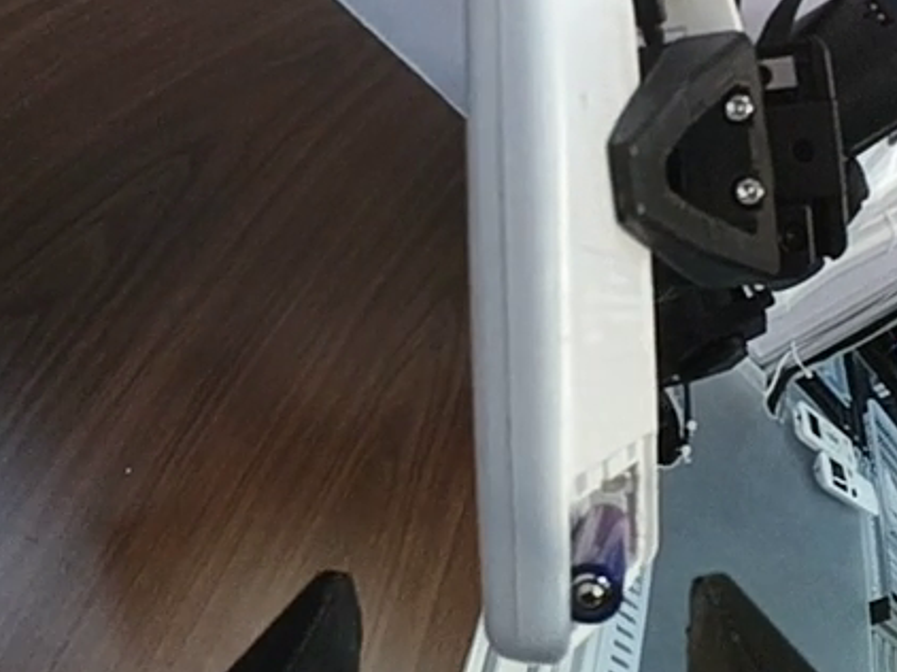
> Please tell me the depth of the purple-blue battery as seen from the camera.
1) 75 mm
2) 108 mm
2
> is the purple-blue battery on the gripper's right side
1) Yes
2) No
1
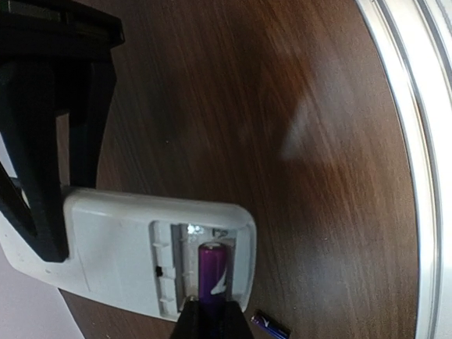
> Please tell me the depth of the purple-blue battery at [213, 254] as seen from the camera.
1) 49 mm
2) 82 mm
2
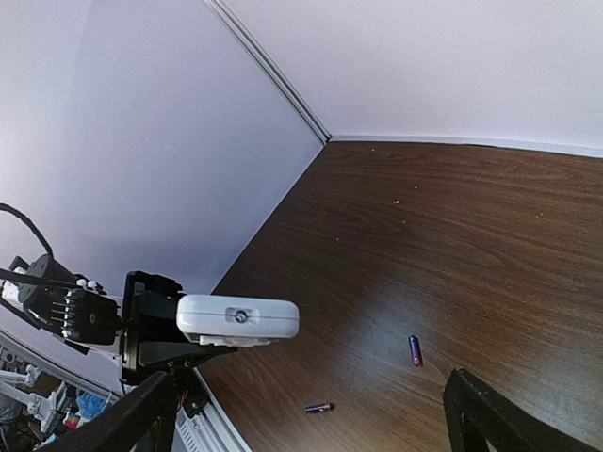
> Please tell me the depth of the purple-blue battery at [415, 348] as seen from the camera.
1) 240 mm
2) 404 mm
3) 680 mm
2
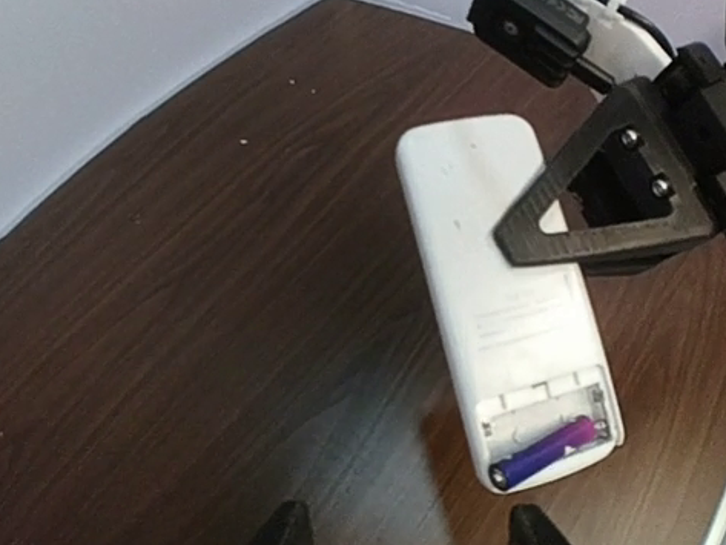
> Please tell me the depth of the purple-blue battery as seen from the camera.
1) 156 mm
2) 256 mm
3) 58 mm
4) 95 mm
1
